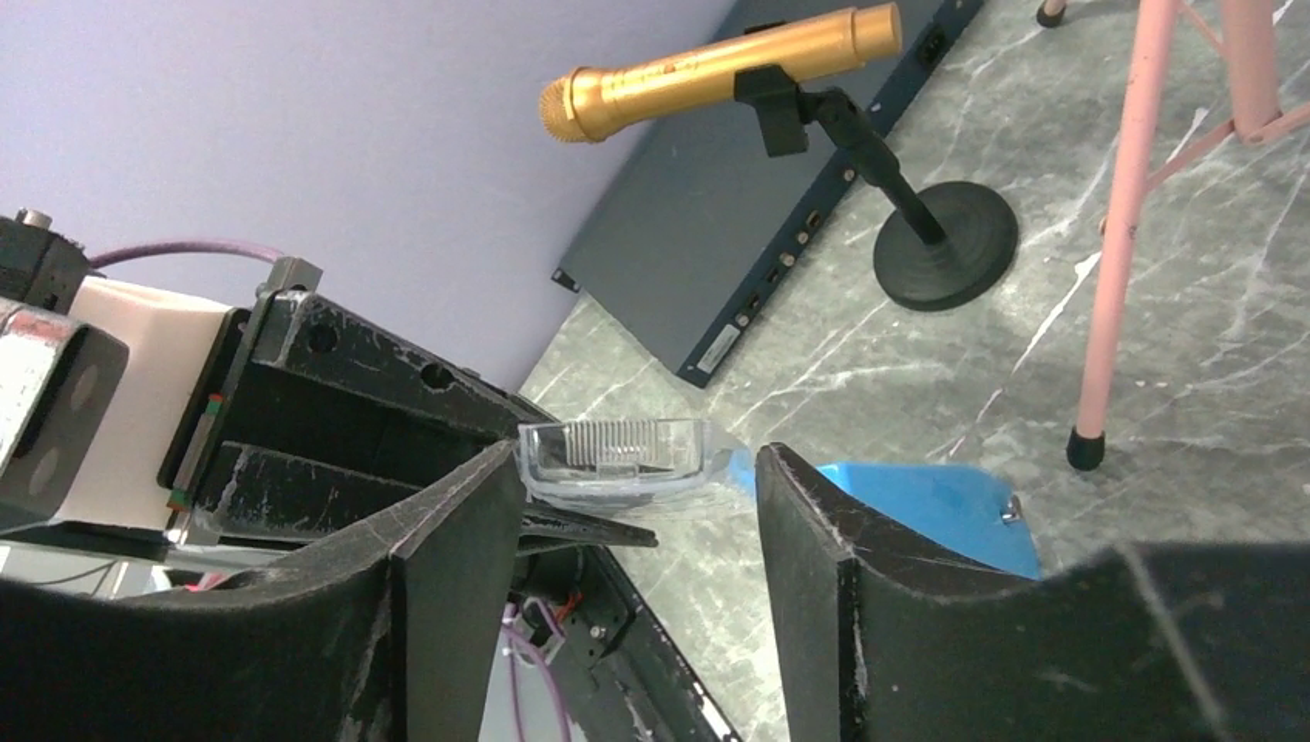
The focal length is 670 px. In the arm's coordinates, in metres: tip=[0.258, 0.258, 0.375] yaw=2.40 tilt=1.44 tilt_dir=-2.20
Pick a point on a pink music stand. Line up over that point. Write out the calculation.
Pink music stand: pixel (1244, 47)
Going straight down, the gripper lands at: (1070, 642)
Offset right in the picture ~ 0.177 m
Offset up in the picture ~ 0.248 m
Picture right, in the arm's axes = (cos(yaw), sin(yaw)) = (cos(2.40), sin(2.40)) = (-0.737, 0.675)
Picture up, in the arm's axes = (-sin(yaw), cos(yaw)) = (-0.675, -0.737)
Move = offset right * picture right + offset up * picture up = 0.177 * (-0.737, 0.675) + 0.248 * (-0.675, -0.737) = (-0.298, -0.063) m
Goal = tip + move = (0.258, 0.258) + (-0.298, -0.063) = (-0.040, 0.195) m
Distance to move = sqrt((-0.298)**2 + (-0.063)**2) = 0.305 m
Lined up before the move (within 0.02 m)? 0.305 >= 0.02, so no
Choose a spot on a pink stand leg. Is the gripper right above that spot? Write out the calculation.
Pink stand leg: pixel (1139, 135)
Going straight down, the gripper lands at: (1070, 642)
Offset right in the picture ~ 0.121 m
Offset up in the picture ~ 0.182 m
Picture right, in the arm's axes = (cos(yaw), sin(yaw)) = (cos(2.40), sin(2.40)) = (-0.737, 0.675)
Picture up, in the arm's axes = (-sin(yaw), cos(yaw)) = (-0.675, -0.737)
Move = offset right * picture right + offset up * picture up = 0.121 * (-0.737, 0.675) + 0.182 * (-0.675, -0.737) = (-0.212, -0.052) m
Goal = tip + move = (0.258, 0.258) + (-0.212, -0.052) = (0.046, 0.206) m
Distance to move = sqrt((-0.212)**2 + (-0.052)**2) = 0.218 m
Lined up (within 0.02 m)? 0.218 >= 0.02, so no
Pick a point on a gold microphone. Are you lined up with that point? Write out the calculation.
Gold microphone: pixel (598, 101)
Going straight down, the gripper lands at: (1070, 642)
Offset right in the picture ~ -0.123 m
Offset up in the picture ~ 0.305 m
Picture right, in the arm's axes = (cos(yaw), sin(yaw)) = (cos(2.40), sin(2.40)) = (-0.737, 0.675)
Picture up, in the arm's axes = (-sin(yaw), cos(yaw)) = (-0.675, -0.737)
Move = offset right * picture right + offset up * picture up = -0.123 * (-0.737, 0.675) + 0.305 * (-0.675, -0.737) = (-0.115, -0.308) m
Goal = tip + move = (0.258, 0.258) + (-0.115, -0.308) = (0.143, -0.050) m
Distance to move = sqrt((-0.115)**2 + (-0.308)**2) = 0.329 m
Lined up (within 0.02 m)? 0.329 >= 0.02, so no
